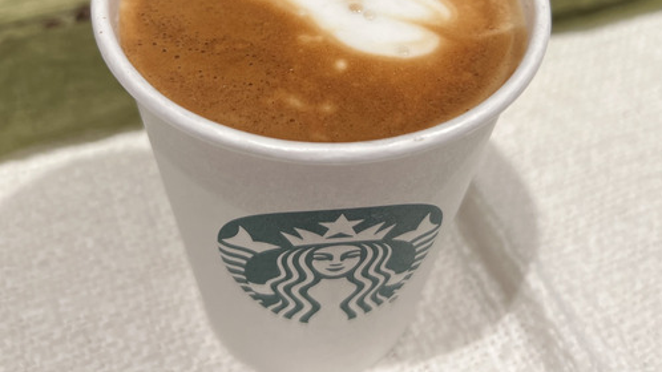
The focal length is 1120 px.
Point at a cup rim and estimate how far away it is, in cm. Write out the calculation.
Position in the image: (310, 146)
Edge pixels: (91, 7), (545, 43)
Apparent size = sqrt((545 - 91)^2 + (43 - 7)^2) = 455 px
True size: about 8.5 cm
Distance = focal length * true size / apparent size = 1120 * 8.5 / 455 = 20.9 cm
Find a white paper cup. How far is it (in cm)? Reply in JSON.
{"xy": [311, 202], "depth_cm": 21.4}
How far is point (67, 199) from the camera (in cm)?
31.5
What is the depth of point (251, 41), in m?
0.23
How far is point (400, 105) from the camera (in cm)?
22.3
